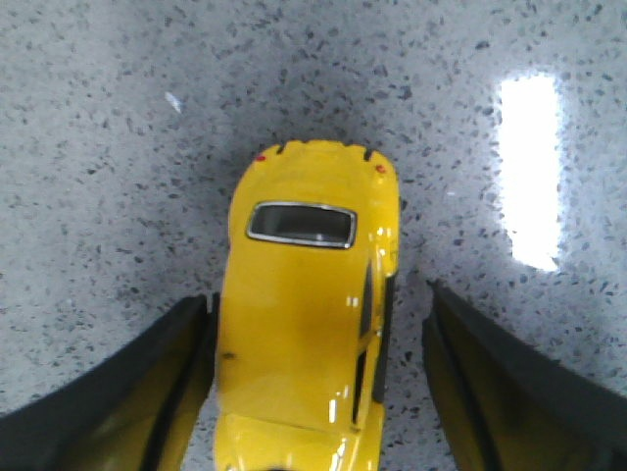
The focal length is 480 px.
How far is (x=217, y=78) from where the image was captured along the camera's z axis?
147 millimetres

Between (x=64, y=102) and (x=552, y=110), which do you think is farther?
(x=64, y=102)

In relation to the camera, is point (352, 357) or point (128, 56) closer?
point (352, 357)

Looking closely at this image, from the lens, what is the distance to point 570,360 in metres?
0.134

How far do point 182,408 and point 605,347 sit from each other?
0.111 metres

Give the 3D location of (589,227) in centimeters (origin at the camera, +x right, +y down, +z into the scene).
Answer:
(7.3, 0.4, 12.9)

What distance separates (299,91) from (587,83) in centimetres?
7.7

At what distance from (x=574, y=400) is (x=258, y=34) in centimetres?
12.1

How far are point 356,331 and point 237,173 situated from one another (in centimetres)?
6.7

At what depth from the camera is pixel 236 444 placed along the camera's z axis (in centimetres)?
10.9

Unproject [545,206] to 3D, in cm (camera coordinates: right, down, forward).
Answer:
(6.2, -0.2, 13.1)

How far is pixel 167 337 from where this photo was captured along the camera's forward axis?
0.298 feet

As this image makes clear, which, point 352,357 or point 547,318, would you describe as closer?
point 352,357

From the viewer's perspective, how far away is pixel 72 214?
16.4cm

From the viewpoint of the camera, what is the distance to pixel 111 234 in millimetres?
161

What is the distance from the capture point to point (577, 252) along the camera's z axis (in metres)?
0.131

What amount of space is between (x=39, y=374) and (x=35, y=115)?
92mm

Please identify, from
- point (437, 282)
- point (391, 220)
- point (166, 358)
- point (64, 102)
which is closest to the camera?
point (166, 358)

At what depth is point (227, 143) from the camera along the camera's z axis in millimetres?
149

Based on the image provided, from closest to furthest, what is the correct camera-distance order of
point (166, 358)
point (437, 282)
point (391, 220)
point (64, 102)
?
1. point (166, 358)
2. point (391, 220)
3. point (437, 282)
4. point (64, 102)

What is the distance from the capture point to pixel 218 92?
0.148 metres

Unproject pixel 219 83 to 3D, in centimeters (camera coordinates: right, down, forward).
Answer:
(-2.9, -4.0, 14.7)

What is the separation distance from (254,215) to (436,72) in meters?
0.065
